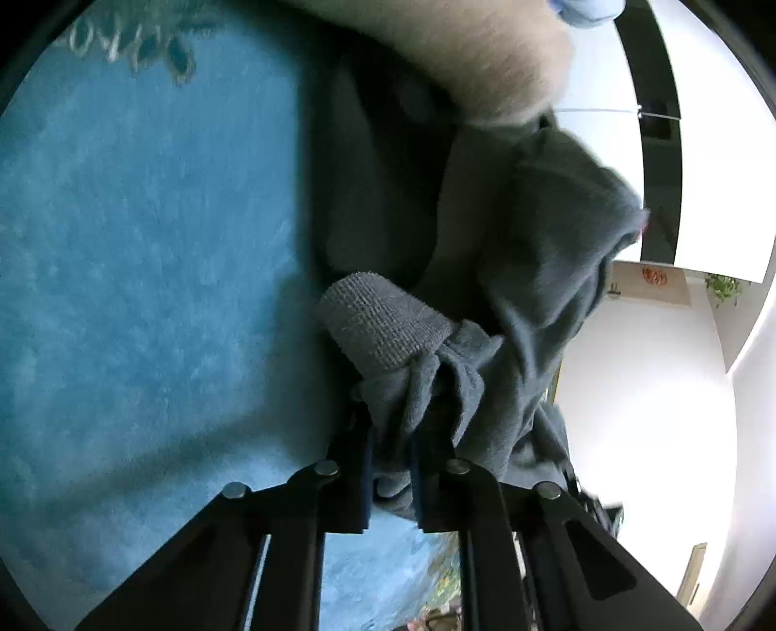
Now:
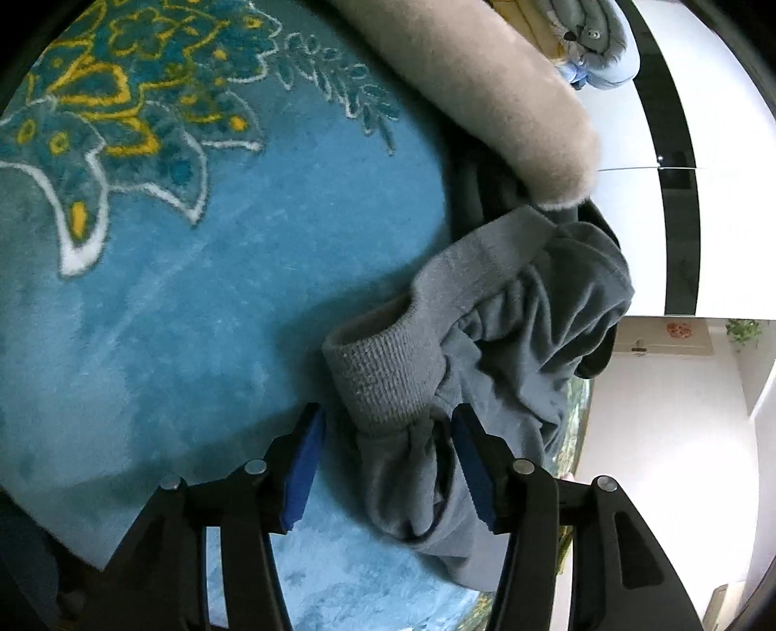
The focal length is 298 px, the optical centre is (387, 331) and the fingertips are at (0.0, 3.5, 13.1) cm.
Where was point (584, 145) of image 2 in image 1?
[545, 33]
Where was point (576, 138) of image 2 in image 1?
[531, 23]
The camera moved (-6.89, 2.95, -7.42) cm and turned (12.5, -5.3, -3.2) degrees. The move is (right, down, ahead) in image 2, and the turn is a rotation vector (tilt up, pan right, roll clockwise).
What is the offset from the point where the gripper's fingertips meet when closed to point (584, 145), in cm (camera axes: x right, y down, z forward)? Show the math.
In image 1: (545, 33)
Lens distortion: too large to triangulate
Depth: about 16.3 cm
Right of the camera: about 15.8 cm
Down from the camera: about -14.9 cm
Offset = (right, down, depth) - fingertips = (15.8, -14.9, 16.3) - (0.0, 3.5, 13.1) = (15.8, -18.4, 3.2) cm
Is that point where the fingertips would close? no
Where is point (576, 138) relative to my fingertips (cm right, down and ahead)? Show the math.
In image 1: (531, 23)
Lens distortion: too large to triangulate
Depth: about 15.9 cm
Right of the camera: about 14.7 cm
Down from the camera: about -15.0 cm
Offset = (right, down, depth) - fingertips = (14.7, -15.0, 15.9) - (0.0, 3.5, 13.1) = (14.7, -18.5, 2.8) cm
Is that point where the fingertips would close? no
